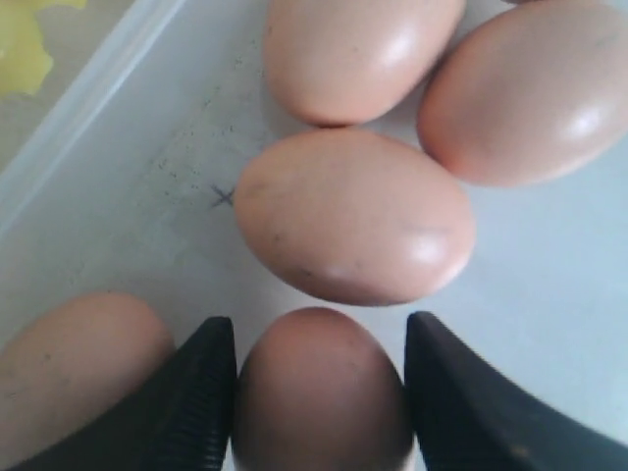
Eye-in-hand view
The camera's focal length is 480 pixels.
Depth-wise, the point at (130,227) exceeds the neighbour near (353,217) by 1.4 inches.
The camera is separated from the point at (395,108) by 5.8 inches.
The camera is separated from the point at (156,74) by 5.5 inches.
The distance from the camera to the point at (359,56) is 4.3 inches.
